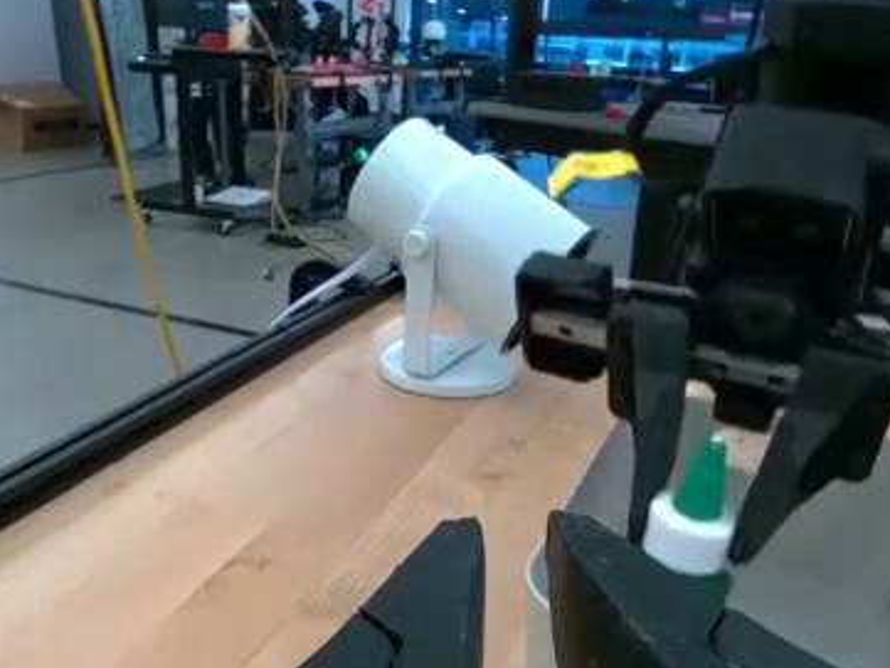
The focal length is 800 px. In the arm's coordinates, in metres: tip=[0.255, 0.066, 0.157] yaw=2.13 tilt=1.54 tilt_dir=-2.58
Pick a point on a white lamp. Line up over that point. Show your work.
White lamp: pixel (459, 218)
Going straight down, the gripper lands: below the image
Gap right in the image ≈ 0.004 m
Gap up in the image ≈ 0.438 m
Image right, in the arm's axes = (cos(yaw), sin(yaw)) = (cos(2.13), sin(2.13)) = (-0.531, 0.848)
Image up, in the arm's axes = (-sin(yaw), cos(yaw)) = (-0.848, -0.531)
Move = gap right × image right + gap up × image up = 0.004 × (-0.531, 0.848) + 0.438 × (-0.848, -0.531) = (-0.374, -0.229) m
New position = tip + move = (0.255, 0.066) + (-0.374, -0.229) = (-0.119, -0.163) m
Length of the move = √((-0.374)² + (-0.229)²) = 0.439 m
Lined up already (within 0.02 m)? 0.439 ≥ 0.02, so no
